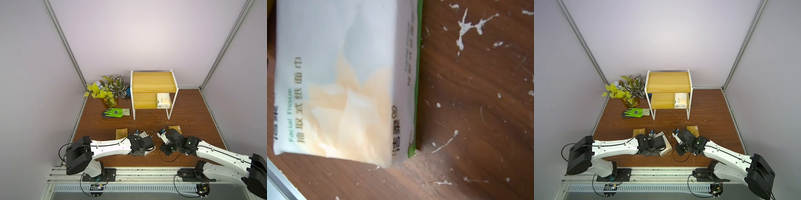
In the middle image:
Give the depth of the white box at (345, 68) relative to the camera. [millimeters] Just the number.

115

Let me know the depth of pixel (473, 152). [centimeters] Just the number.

14.0

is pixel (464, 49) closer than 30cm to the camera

yes

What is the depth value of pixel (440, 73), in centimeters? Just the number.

15.4

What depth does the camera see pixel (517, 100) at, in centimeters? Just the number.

13.3

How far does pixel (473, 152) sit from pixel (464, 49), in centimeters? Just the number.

7.3

